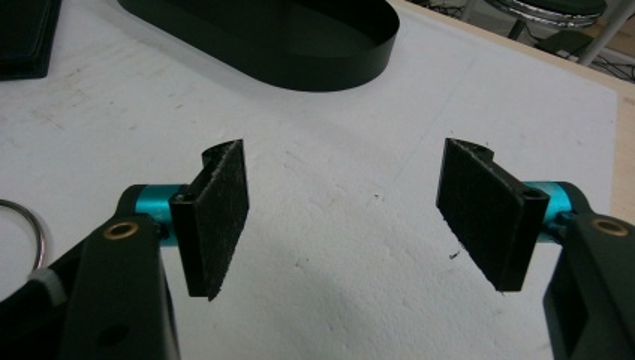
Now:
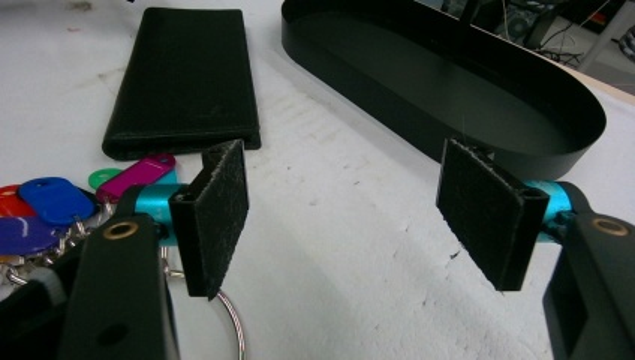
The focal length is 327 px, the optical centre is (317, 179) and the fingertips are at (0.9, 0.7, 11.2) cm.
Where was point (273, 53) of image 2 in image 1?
[105, 6]
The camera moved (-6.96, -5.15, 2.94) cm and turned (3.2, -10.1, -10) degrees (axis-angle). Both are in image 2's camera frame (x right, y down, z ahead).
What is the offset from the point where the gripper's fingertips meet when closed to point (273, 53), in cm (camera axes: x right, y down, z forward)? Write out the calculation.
In image 1: (105, 6)
Lens distortion: small
Corrected for the turn = (105, 6) rotated by (-3.2, 10.1, 10) degrees = (210, 16)
Disparity in x = 210 - 273 = -63 px
Pixels from centre = 210 - 317 = -107 px
Depth = (focal length * move right - pixels from centre * move ahead) / disparity = (327 * (-6.96) - (-107) * 2.94) / (-63) = (-2275.92 - (-314.58)) / (-63) = -1961.34 / (-63) = 31.1 cm
Right of the camera = (x - centre x) * depth / focal length = (273 - 317) * 31.1 / 327 = -4.2 cm
Down from the camera = (y - centre y) * depth / focal length = (53 - 179) * 31.1 / 327 = -12.0 cm
Offset = (right, down, depth) - fingertips = (-4.2, -12.0, 31.1) - (0.9, 0.7, 11.2) = (-5.1, -12.7, 19.9) cm
Is that point where the fingertips would close? no
